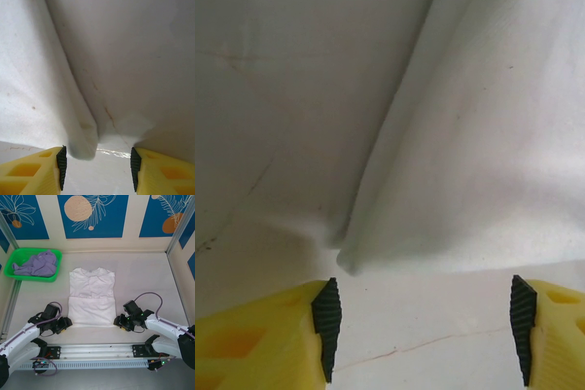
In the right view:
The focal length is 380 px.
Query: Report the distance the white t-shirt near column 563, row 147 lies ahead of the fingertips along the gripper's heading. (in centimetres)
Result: Approximately 4.9 centimetres
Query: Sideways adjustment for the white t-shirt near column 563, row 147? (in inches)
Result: Right by 1.9 inches
